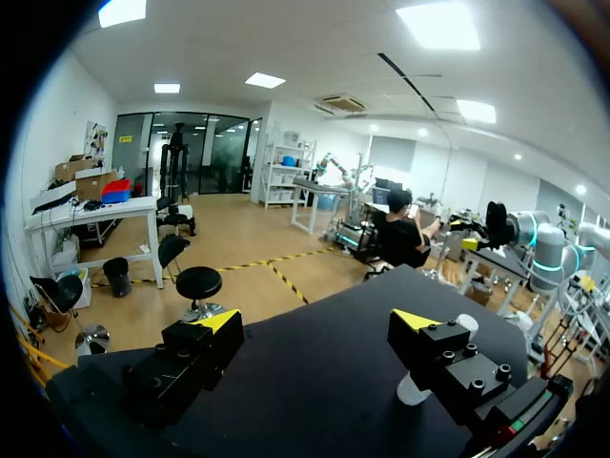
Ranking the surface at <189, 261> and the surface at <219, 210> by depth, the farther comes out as the surface at <219, 210>.
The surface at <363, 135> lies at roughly seventeen feet from the camera.
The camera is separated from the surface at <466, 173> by eleven feet.
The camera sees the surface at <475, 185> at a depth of eleven feet.
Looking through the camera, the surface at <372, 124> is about fourteen feet away.
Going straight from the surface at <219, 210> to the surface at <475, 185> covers eighteen feet.
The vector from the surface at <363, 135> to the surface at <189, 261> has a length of eighteen feet.
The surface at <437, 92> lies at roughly six feet from the camera.
